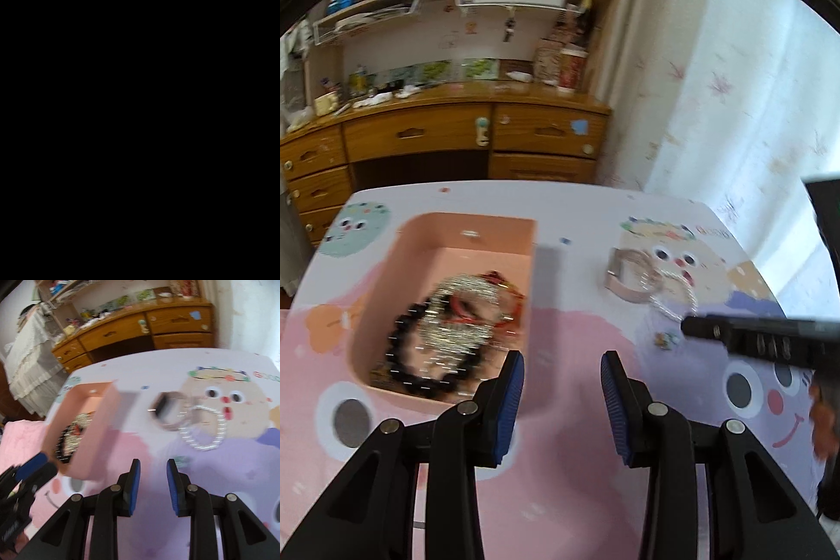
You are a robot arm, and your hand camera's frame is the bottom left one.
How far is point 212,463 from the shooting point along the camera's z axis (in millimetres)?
146

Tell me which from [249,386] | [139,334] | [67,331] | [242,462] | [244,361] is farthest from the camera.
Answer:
[67,331]

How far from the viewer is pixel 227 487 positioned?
0.122m

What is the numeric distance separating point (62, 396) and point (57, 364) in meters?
0.923

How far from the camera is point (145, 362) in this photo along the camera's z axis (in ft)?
0.998

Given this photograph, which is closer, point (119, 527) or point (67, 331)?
point (119, 527)

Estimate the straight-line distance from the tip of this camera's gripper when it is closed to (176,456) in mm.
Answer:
55

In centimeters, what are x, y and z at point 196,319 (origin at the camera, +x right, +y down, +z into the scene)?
(26.4, -51.4, 47.6)

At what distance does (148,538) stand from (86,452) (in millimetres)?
155

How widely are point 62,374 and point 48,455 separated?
44.40 inches

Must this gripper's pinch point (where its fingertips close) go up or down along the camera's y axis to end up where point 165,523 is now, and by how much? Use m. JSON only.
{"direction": "down", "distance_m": 0.085}

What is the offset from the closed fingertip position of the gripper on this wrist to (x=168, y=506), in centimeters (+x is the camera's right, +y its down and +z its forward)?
(2.0, 6.4, 1.1)

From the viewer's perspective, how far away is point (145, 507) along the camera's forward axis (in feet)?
0.478

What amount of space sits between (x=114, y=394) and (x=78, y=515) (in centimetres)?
20.6

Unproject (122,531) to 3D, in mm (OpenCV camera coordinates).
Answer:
(-29, 154, 134)

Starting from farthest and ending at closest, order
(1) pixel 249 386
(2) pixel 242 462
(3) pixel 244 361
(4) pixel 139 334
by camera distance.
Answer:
(4) pixel 139 334, (3) pixel 244 361, (1) pixel 249 386, (2) pixel 242 462

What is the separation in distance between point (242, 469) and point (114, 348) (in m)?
0.897

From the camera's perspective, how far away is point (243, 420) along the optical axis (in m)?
0.156

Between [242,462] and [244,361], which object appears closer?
[242,462]

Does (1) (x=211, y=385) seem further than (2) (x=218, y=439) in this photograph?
Yes

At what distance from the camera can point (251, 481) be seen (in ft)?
0.366

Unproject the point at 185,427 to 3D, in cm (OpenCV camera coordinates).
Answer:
(6.6, 1.0, 18.3)

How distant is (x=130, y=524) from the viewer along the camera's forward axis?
0.138m

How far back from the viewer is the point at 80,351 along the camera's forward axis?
807 millimetres

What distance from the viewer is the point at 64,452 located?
0.776 feet

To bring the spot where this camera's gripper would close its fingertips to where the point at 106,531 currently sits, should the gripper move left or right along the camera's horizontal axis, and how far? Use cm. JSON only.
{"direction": "left", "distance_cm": 3.1}

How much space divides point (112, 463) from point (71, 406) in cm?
17.4
